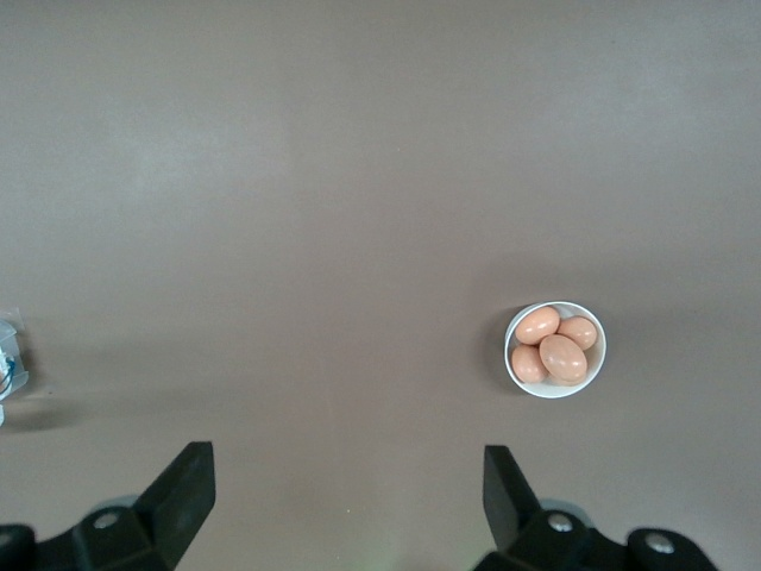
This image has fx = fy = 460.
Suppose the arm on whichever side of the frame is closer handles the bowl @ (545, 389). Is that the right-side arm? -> yes
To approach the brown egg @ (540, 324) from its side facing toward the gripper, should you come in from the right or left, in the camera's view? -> left
